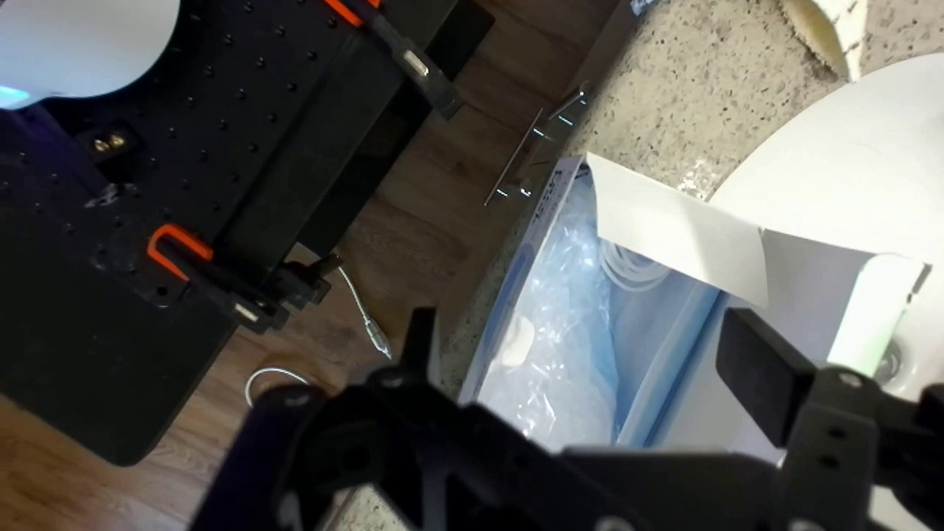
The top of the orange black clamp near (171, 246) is 1.2 inches above the countertop.
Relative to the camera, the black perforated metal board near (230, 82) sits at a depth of 14.4 inches.
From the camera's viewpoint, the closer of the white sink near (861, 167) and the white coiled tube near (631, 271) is the white coiled tube.
